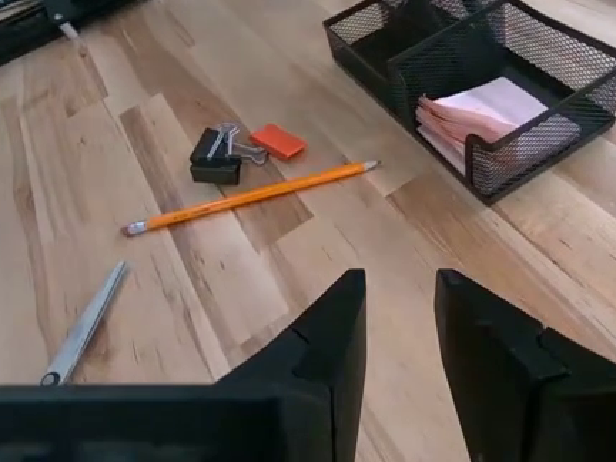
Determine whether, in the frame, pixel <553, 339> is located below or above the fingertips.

Below.

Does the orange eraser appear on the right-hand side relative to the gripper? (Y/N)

N.

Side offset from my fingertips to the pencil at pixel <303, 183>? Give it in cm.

Left by 5.4cm.

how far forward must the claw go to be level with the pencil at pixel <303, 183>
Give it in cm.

21.2cm.

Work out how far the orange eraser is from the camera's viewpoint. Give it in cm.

34.4cm.

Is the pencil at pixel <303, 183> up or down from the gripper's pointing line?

Down.

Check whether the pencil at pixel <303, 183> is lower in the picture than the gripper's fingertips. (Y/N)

N.

